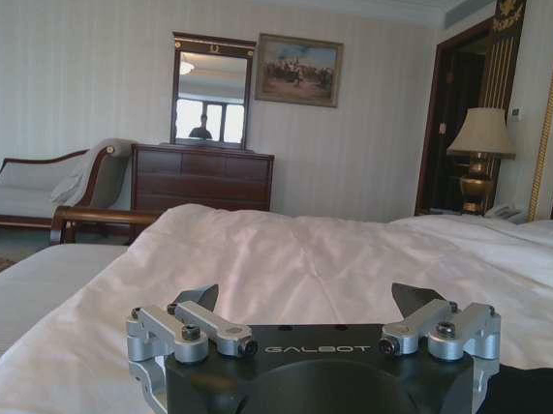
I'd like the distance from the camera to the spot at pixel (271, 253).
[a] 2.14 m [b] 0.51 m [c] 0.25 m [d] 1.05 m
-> [d] 1.05 m
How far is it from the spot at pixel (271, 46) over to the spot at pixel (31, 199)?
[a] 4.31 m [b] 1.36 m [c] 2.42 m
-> [c] 2.42 m
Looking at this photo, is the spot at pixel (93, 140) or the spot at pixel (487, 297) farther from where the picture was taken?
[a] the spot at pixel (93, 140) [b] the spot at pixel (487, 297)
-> [a] the spot at pixel (93, 140)
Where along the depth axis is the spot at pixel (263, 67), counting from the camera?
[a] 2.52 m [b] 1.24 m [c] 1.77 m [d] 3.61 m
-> [d] 3.61 m
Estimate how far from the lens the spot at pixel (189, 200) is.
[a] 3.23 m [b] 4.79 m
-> [a] 3.23 m
